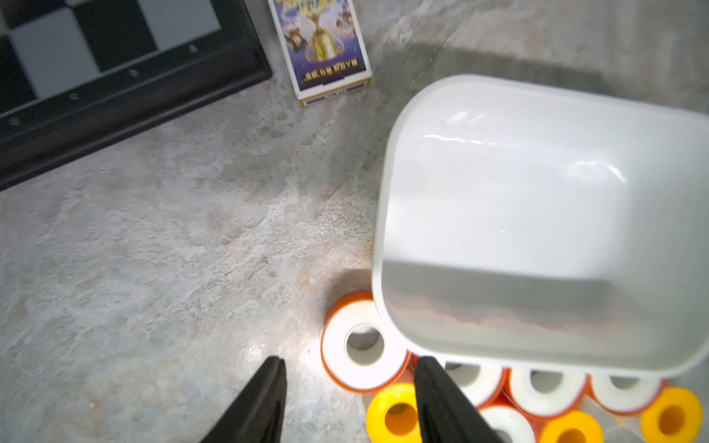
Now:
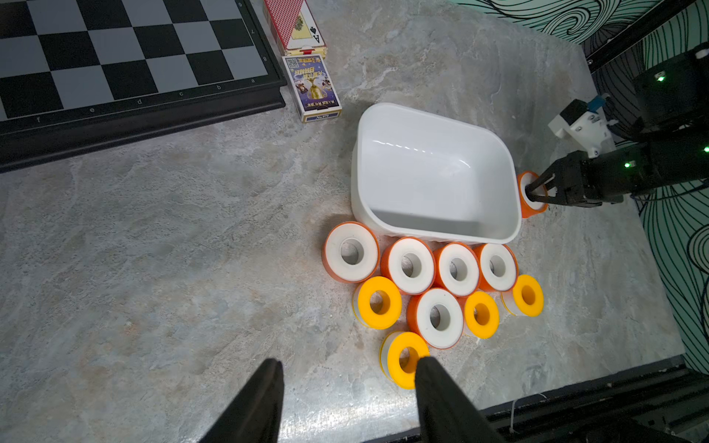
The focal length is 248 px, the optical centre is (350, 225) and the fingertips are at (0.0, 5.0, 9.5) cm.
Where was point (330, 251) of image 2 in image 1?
[331, 347]
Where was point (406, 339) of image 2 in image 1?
out of view
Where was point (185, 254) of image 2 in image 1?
[143, 327]
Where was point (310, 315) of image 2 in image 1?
[304, 409]
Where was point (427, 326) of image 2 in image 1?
out of view
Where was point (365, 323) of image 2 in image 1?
[373, 440]
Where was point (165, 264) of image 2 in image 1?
[121, 340]
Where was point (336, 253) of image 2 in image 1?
[341, 348]
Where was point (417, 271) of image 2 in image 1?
[470, 377]
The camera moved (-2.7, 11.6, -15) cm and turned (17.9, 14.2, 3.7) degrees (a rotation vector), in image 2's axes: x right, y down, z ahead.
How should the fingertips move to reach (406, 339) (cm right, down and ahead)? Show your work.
Same point in image 1: out of view, so can't triangulate
Depth ≈ 30.4 cm
Right of the camera ≈ 6.9 cm
Down from the camera ≈ 13.0 cm
Offset = (right, down, depth) − fingertips = (6.9, 13.0, 30.4) − (0.0, 5.0, 9.5) = (6.9, 8.0, 20.9) cm
Would the fingertips close on that exact spot? no
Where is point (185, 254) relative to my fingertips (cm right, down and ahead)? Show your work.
Same point in image 1: (143, 327)
Lens distortion: small
Corrected for the turn = (143, 327) rotated by (-17.9, -14.2, -3.7) degrees = (-69, 529)
Disparity in y = 529 − 254 = 275 px
Pixels from centre = 529 − 225 = 304 px
Depth = (focal length × move down − pixels from centre × move ahead) / disparity = (248 × 11.6 − 304 × (-15)) / 275 = (2876.8 − (-4560)) / 275 = 7436.8 / 275 = 27.0 cm
Right of the camera ≈ -17.8 cm
Down from the camera ≈ 3.0 cm
Offset = (right, down, depth) − fingertips = (-17.8, 3.0, 27.0) − (0.0, 5.0, 9.5) = (-17.8, -2.0, 17.5) cm
Would the fingertips close on that exact spot? no
